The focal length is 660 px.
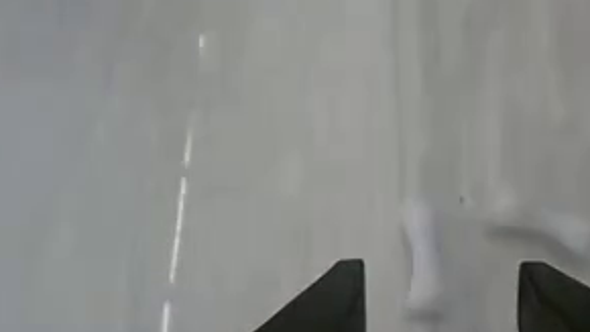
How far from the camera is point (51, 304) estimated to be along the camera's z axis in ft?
0.47

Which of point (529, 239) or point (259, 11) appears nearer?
point (529, 239)

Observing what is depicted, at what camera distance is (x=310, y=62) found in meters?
0.17

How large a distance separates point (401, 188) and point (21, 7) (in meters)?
0.11

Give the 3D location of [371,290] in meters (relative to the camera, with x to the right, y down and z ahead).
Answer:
(0.017, 0.027, 0.140)

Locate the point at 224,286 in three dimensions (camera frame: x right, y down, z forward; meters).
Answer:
(-0.014, 0.025, 0.142)

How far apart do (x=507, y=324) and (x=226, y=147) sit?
75 mm

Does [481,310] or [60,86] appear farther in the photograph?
[60,86]

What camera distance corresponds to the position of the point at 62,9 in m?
0.18

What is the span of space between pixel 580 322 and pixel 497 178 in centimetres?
7.8

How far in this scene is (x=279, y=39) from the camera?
172 millimetres

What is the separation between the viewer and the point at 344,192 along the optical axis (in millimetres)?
151

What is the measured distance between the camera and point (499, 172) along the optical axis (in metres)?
0.15

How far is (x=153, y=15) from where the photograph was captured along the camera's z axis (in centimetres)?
17.6

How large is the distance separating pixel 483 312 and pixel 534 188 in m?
0.03

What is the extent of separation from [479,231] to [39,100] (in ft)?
0.35

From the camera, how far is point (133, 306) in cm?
14.1

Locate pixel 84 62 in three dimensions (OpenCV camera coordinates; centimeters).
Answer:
(-5.1, -2.5, 17.0)

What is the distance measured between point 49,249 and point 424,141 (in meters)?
0.09

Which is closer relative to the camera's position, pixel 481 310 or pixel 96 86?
pixel 481 310

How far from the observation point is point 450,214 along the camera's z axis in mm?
148
